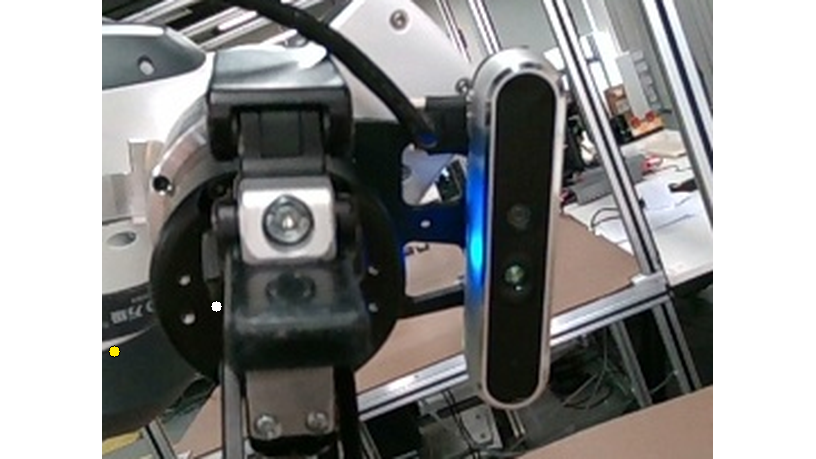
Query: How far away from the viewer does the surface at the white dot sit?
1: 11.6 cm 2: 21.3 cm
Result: 2
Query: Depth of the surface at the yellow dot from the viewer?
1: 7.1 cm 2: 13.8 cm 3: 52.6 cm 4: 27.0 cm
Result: 4
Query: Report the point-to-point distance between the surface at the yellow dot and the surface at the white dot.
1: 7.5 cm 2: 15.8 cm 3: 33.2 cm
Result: 1
